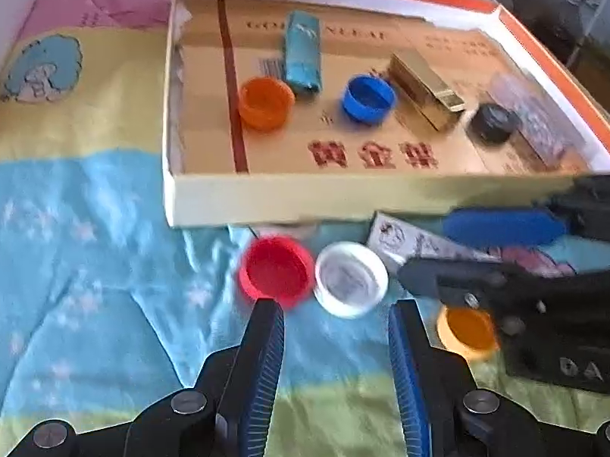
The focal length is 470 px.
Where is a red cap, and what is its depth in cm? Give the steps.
Pixel: (273, 268)
Opposite edges: (241, 260), (314, 280)
Apparent span = sqrt((314 - 241)^2 + (280 - 260)^2) = 76 px
Real span: about 3.1 cm
Distance from the camera = focal length * real span / apparent span = 470 * 3.1 / 76 = 19.2 cm
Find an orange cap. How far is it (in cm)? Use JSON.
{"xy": [265, 101], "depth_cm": 25.4}
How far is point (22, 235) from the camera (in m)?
0.17
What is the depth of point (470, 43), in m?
0.39
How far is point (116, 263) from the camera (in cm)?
17.6
